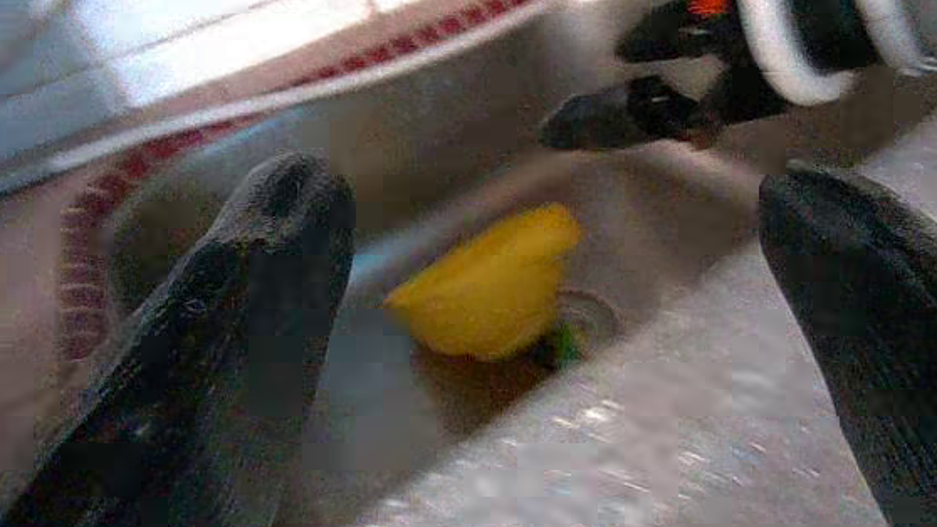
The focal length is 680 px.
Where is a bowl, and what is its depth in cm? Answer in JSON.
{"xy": [484, 286], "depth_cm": 39.5}
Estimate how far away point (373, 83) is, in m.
0.446
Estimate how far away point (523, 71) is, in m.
0.505
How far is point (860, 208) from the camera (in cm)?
8.5
